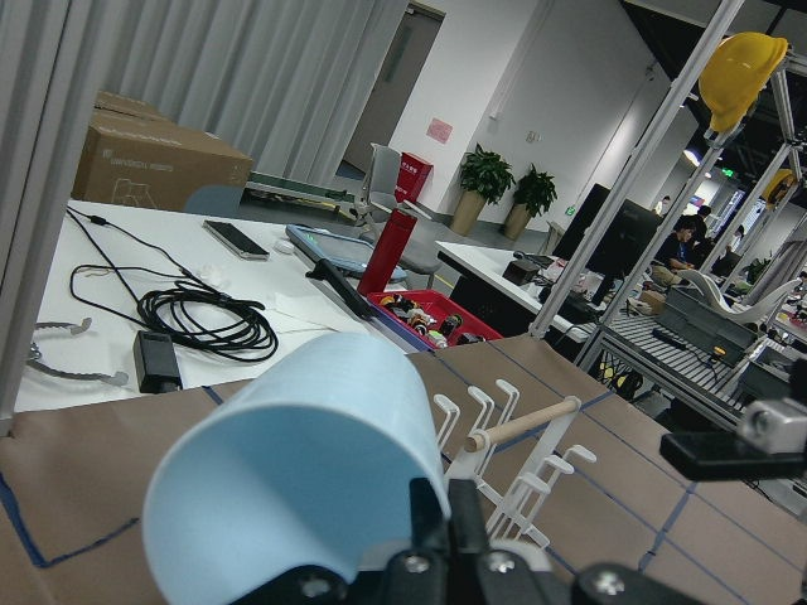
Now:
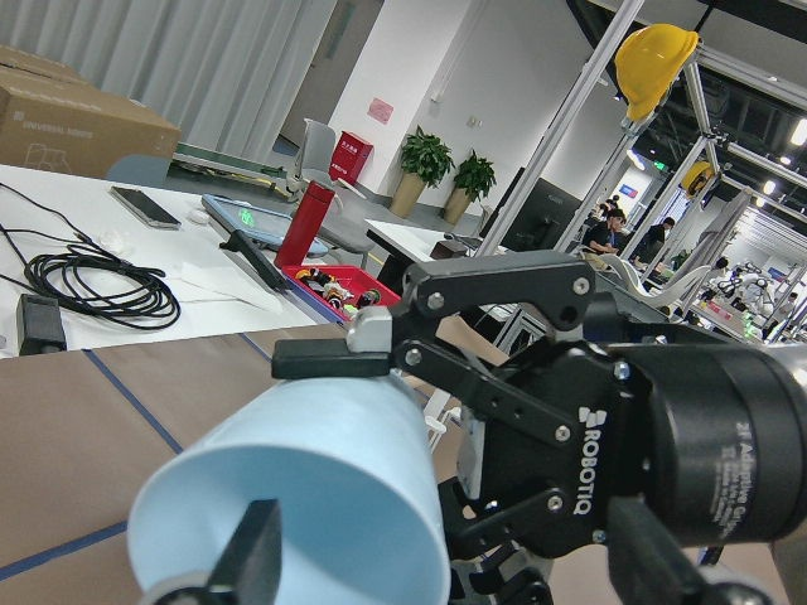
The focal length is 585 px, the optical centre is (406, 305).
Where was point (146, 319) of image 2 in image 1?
[248, 351]
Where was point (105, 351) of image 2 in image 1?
[223, 387]
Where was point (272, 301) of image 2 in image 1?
[360, 329]
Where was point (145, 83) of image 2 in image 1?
[218, 116]
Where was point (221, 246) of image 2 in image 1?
[307, 275]
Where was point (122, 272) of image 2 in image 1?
[223, 305]
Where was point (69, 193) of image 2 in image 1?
[169, 229]
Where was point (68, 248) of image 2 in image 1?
[175, 284]
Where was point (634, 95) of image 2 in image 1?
[719, 106]
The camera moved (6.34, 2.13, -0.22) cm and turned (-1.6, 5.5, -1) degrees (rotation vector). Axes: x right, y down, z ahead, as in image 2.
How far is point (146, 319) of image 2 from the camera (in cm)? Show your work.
Match in image 1: (248, 351)
Lens distortion: small
Without the rotation = (248, 351) rotated by (1.6, -5.5, 1) degrees = (186, 332)
Disparity in x = 186 − 146 = 40 px
Pixels from centre = 186 − 406 = -220 px
Depth = (focal length × move right − pixels from centre × move ahead) / disparity = (585 × 6.34 − (-220) × (-0.22)) / 40 = (3708.9 − 48.4) / 40 = 3660.5 / 40 = 91.5 cm
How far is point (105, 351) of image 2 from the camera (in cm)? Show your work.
Match in image 1: (223, 387)
Lens distortion: small
Without the rotation = (223, 387) rotated by (1.6, -5.5, 1) degrees = (159, 369)
Disparity in x = 159 − 105 = 54 px
Pixels from centre = 159 − 406 = -247 px
Depth = (focal length × move right − pixels from centre × move ahead) / disparity = (585 × 6.34 − (-247) × (-0.22)) / 54 = (3708.9 − 54.34) / 54 = 3654.56 / 54 = 67.7 cm
